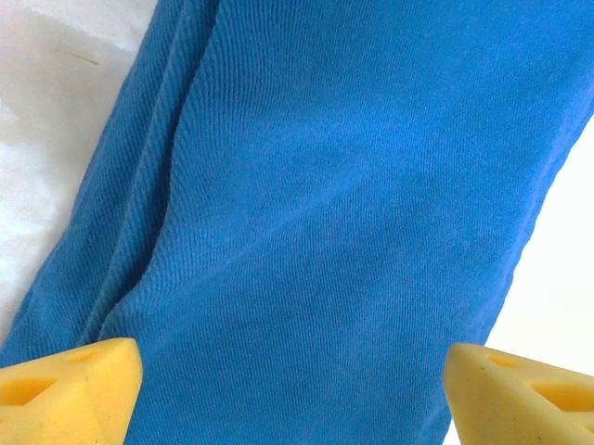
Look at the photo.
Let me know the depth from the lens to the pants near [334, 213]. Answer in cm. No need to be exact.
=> That's 16 cm.
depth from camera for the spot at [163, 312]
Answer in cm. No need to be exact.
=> Roughly 13 cm.
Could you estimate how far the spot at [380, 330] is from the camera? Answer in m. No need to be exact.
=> The depth is 0.19 m.
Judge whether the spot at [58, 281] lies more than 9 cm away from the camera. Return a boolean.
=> true
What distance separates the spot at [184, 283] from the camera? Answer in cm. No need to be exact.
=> Around 13 cm.
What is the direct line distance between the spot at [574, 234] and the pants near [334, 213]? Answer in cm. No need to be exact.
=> Around 21 cm.
